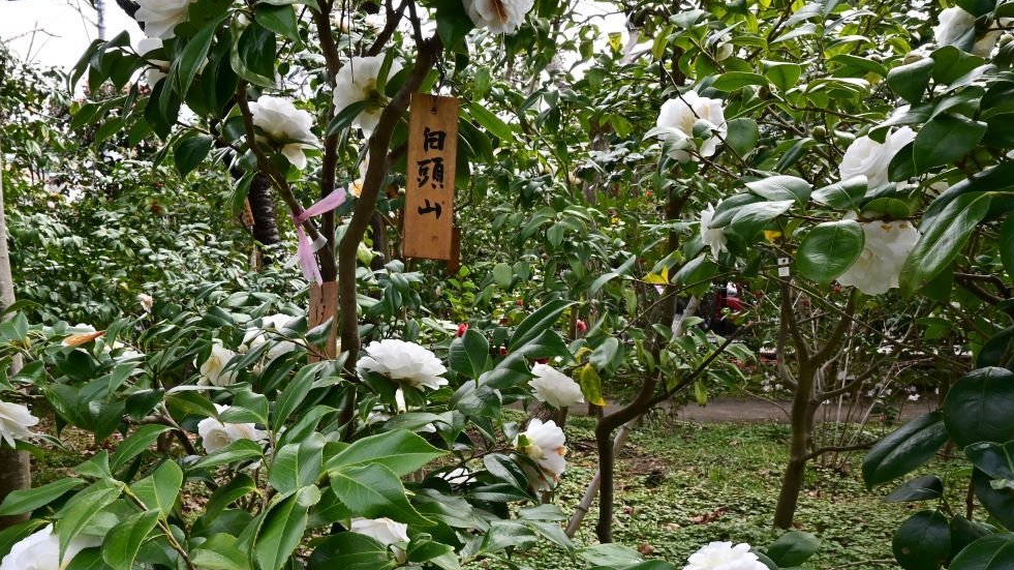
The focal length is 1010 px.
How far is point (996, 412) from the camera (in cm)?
100.9
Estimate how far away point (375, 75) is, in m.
1.279
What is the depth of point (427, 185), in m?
1.293
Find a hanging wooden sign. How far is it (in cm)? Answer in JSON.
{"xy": [430, 177], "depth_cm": 129.2}
